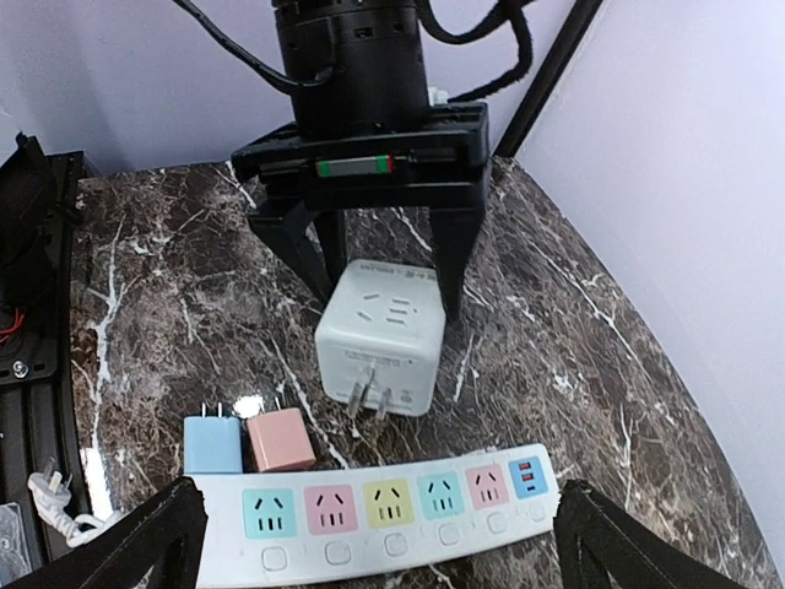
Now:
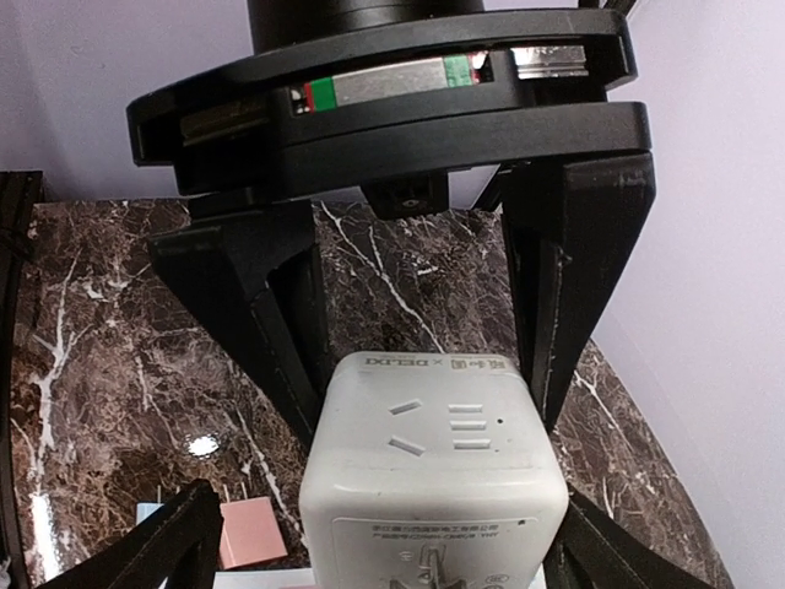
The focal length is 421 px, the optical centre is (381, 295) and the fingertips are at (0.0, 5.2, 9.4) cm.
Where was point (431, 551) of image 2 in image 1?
[371, 368]
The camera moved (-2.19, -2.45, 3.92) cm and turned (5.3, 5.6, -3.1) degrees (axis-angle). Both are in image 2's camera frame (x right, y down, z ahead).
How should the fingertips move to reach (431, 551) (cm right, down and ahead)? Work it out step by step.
In image 1: (371, 368)
Lens distortion: too large to triangulate
Depth: about 7.8 cm
Right of the camera: about 1.1 cm
Down from the camera: about 5.4 cm
From the fingertips = (right, down, depth) - fingertips = (1.1, 5.4, 7.8) - (0.0, 5.2, 9.4) = (1.1, 0.2, -1.6) cm
Would the fingertips close on that exact spot? yes
